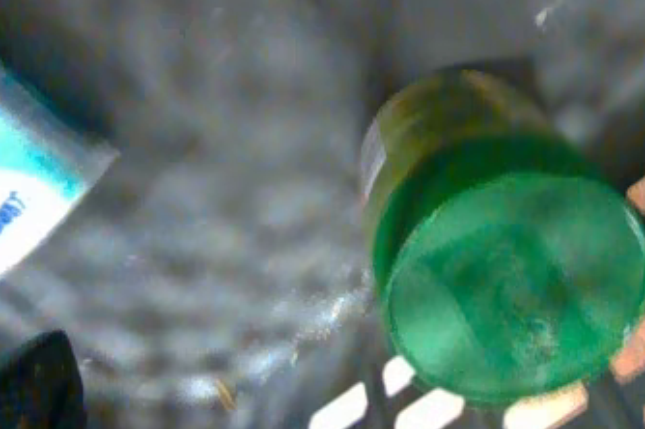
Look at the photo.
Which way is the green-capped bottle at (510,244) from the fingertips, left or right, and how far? About 28 millimeters to the right.
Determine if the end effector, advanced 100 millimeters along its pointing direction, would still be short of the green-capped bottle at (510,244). Nope.
